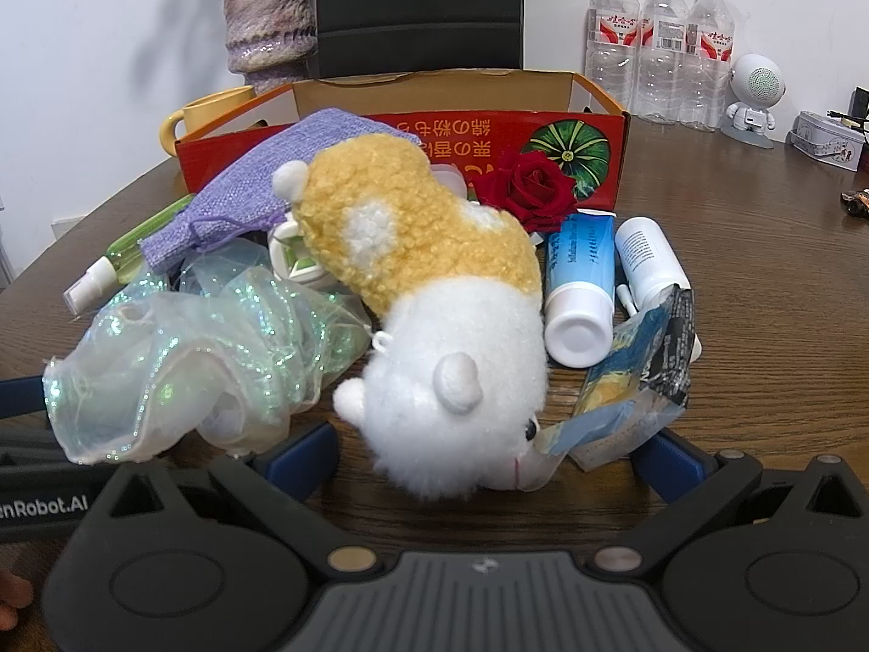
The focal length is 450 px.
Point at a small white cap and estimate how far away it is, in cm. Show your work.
Pixel: (579, 312)
Opposite edges: (576, 368), (580, 282)
Size in the image = sqrt((580 - 576)^2 + (368 - 282)^2) = 86 px
Real size ≈ 3.5 cm
Depth = focal length * real size / size in the image = 450 * 3.5 / 86 = 18.3 cm
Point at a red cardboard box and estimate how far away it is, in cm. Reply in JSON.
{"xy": [464, 114], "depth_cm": 25.6}
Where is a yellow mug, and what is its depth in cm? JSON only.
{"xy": [201, 112], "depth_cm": 39.5}
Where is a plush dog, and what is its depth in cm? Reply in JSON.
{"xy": [448, 397], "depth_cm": 10.0}
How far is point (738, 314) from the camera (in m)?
0.216
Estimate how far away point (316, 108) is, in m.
0.451
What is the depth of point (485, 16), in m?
0.432
